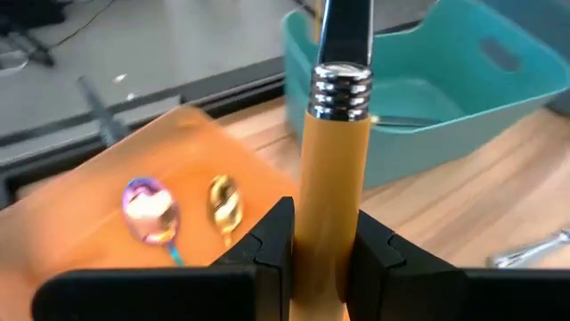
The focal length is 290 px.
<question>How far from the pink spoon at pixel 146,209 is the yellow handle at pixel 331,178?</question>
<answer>22.4 centimeters</answer>
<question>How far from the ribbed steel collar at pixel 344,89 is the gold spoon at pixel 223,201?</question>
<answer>22.1 centimeters</answer>
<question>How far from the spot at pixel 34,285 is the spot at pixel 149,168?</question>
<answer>12.5 centimeters</answer>
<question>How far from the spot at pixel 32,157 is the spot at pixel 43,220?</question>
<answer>8.3 centimeters</answer>
